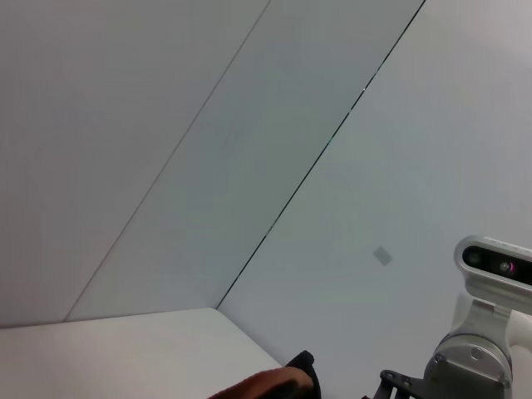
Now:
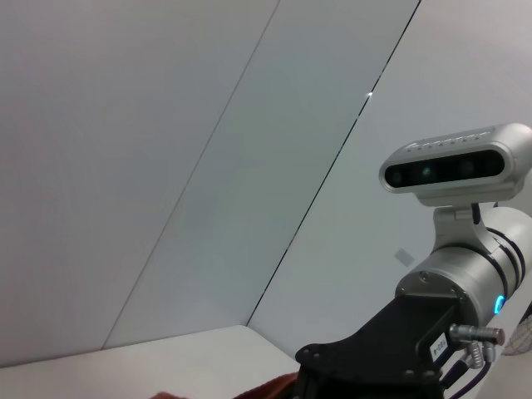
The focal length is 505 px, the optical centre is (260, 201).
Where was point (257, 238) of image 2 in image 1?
[237, 222]
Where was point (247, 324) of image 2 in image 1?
[217, 307]
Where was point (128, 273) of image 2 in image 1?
[100, 245]
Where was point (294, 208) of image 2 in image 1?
[278, 194]
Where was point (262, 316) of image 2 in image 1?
[234, 300]
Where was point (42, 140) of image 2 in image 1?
[21, 94]
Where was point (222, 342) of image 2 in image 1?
[191, 324]
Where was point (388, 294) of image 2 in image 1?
[363, 291]
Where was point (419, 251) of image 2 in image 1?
[399, 250]
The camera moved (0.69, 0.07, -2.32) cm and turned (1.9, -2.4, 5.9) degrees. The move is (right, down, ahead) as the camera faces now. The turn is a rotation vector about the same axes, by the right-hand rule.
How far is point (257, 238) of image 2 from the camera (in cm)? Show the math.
Same point in image 1: (237, 222)
Lens distortion: small
Corrected for the turn = (237, 222) rotated by (-1.9, 2.4, -5.9) degrees = (261, 240)
Disparity in x = 261 - 257 = 4 px, too small to triangulate
Depth by eye ≈ 84.9 cm
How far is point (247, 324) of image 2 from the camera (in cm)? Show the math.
Same point in image 1: (217, 307)
Lens distortion: small
Corrected for the turn = (217, 307) rotated by (-1.9, 2.4, -5.9) degrees = (250, 327)
Disparity in x = 250 - 247 = 3 px, too small to triangulate
Depth by eye ≈ 98.8 cm
